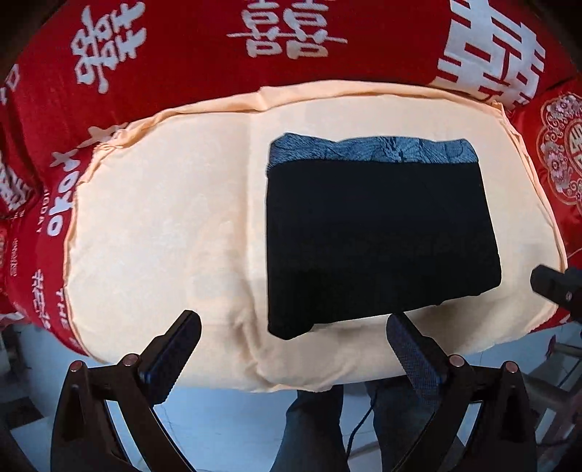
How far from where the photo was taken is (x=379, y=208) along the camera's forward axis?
205 mm

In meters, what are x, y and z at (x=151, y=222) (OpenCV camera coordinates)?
(-0.232, -0.039, 0.316)

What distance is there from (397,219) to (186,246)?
0.913ft

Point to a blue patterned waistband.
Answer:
(371, 151)

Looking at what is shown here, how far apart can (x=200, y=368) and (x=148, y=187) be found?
31.6 cm

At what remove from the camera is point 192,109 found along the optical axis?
0.352 meters

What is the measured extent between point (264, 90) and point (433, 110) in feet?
1.091

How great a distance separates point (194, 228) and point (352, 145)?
0.794 ft

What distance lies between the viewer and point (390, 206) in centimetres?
20.5

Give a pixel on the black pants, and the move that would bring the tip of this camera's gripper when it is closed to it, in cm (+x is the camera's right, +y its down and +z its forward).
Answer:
(375,240), offset (7.8, -4.0, 6.9)

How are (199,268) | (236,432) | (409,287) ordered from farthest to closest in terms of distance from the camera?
(236,432) → (199,268) → (409,287)

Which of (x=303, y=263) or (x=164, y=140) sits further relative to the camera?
(x=164, y=140)

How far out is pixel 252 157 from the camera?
334 millimetres

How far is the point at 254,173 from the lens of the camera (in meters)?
0.327

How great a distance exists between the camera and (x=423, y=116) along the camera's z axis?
31.4 centimetres

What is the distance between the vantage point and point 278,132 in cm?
33.6

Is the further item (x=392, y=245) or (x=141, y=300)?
(x=141, y=300)

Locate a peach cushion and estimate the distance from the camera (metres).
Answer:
[164, 236], 0.309 metres

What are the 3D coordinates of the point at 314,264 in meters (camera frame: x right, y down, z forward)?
(0.020, 0.016, 0.200)

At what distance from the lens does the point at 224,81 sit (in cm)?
31.9
